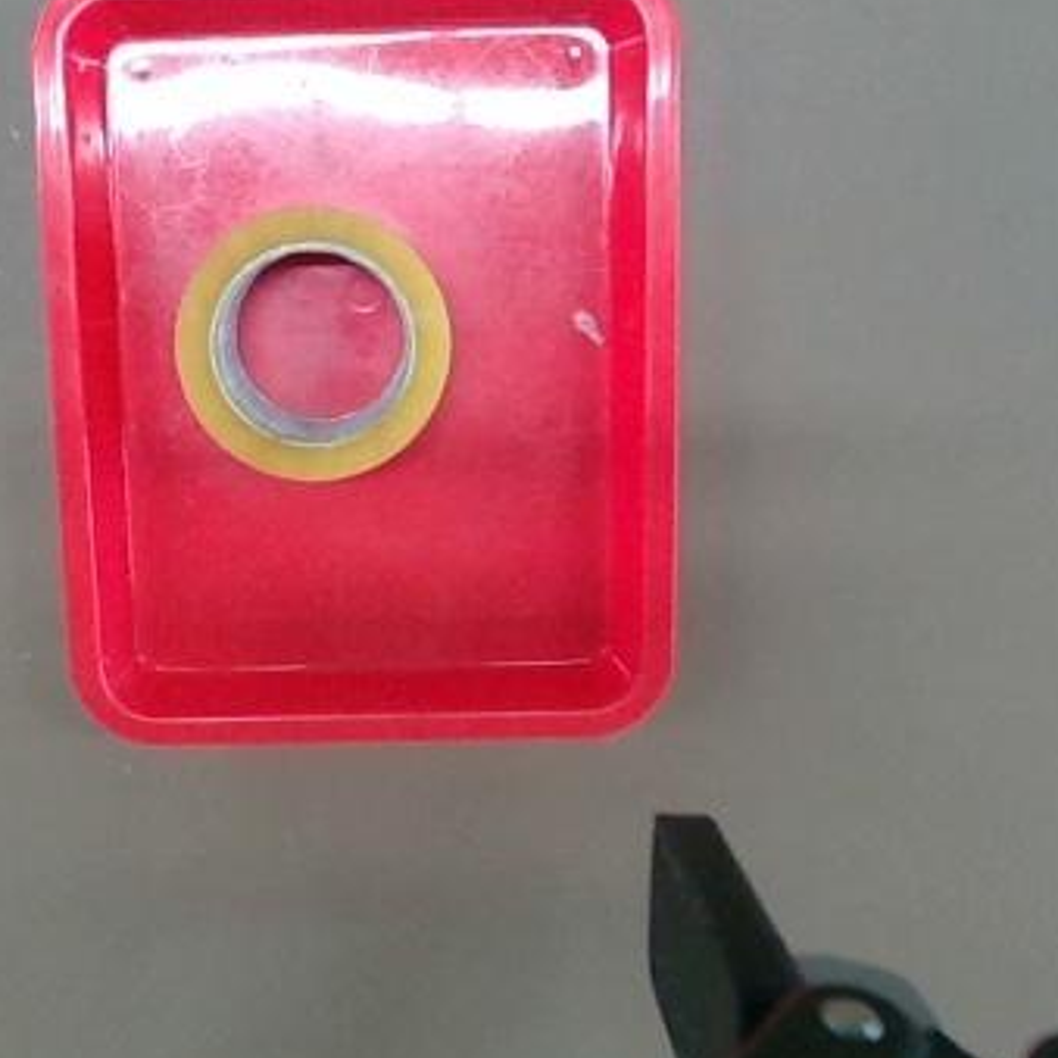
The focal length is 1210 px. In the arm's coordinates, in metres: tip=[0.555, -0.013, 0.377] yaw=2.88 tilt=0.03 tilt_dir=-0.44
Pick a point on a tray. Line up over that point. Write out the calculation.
Tray: pixel (600, 557)
Spot straight below the gripper: (374, 461)
Gap right in the picture: about 0.100 m
Gap up in the picture: about -0.052 m
Picture right, in the arm's axes = (cos(yaw), sin(yaw)) = (cos(2.88), sin(2.88)) = (-0.966, 0.259)
Picture up, in the arm's axes = (-sin(yaw), cos(yaw)) = (-0.259, -0.966)
Move = gap right * picture right + gap up * picture up = 0.100 * (-0.966, 0.259) + (-0.052) * (-0.259, -0.966) = (-0.083, 0.076) m
Target = tip + move = (0.555, -0.013) + (-0.083, 0.076) = (0.472, 0.063) m
Length of the move = sqrt((-0.083)^2 + 0.076^2) = 0.113 m
Lined up already (within 0.02 m)? 0.113 >= 0.02, so no
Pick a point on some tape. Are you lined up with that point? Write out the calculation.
Tape: pixel (313, 457)
Spot straight below the gripper: (374, 461)
Gap right in the picture: about -0.025 m
Gap up in the picture: about 0.002 m
Picture right, in the arm's axes = (cos(yaw), sin(yaw)) = (cos(2.88), sin(2.88)) = (-0.966, 0.259)
Picture up, in the arm's axes = (-sin(yaw), cos(yaw)) = (-0.259, -0.966)
Move = gap right * picture right + gap up * picture up = -0.025 * (-0.966, 0.259) + 0.002 * (-0.259, -0.966) = (0.024, -0.008) m
Target = tip + move = (0.555, -0.013) + (0.024, -0.008) = (0.579, -0.021) m
Length of the move = sqrt(0.024^2 + (-0.008)^2) = 0.025 m
Lined up (within 0.02 m)? 0.025 >= 0.02, so no
